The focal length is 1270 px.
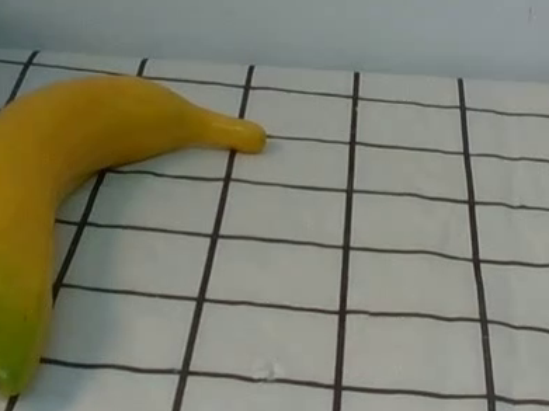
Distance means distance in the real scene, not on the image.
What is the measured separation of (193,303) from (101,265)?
38 millimetres

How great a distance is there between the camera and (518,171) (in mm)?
508

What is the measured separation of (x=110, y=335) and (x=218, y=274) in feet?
0.160

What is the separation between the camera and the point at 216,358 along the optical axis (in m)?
0.400

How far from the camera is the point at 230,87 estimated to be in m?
0.560

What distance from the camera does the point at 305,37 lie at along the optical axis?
578 mm

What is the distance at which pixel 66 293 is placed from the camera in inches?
16.73

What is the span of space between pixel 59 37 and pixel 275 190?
0.155m

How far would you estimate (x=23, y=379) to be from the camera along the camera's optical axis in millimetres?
369

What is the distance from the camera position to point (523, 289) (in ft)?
1.433

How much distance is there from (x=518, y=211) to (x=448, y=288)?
0.062m

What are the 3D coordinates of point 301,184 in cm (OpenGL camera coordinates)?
(1.0, 0.8, -49.3)

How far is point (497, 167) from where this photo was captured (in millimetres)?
511

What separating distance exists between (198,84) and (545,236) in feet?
0.576

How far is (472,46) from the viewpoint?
576mm

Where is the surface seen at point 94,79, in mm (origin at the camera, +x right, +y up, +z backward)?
(-67, 47, -483)

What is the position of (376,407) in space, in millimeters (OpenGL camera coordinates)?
(31, -61, -382)
